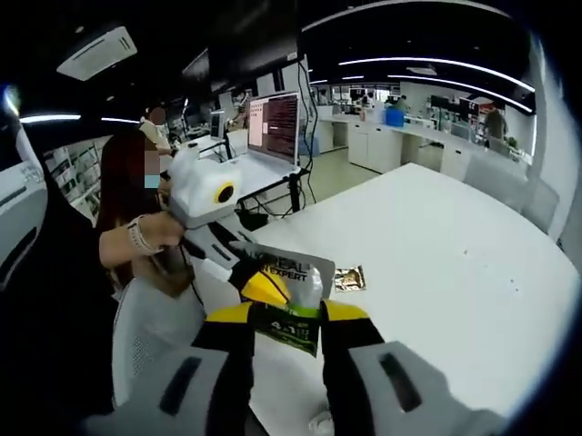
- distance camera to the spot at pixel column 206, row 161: 7.3 inches
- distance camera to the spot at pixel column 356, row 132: 102.4 inches
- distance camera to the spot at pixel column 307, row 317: 7.4 inches
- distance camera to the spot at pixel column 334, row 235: 19.4 inches
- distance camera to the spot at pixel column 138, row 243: 7.9 inches
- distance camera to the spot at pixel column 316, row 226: 21.1 inches
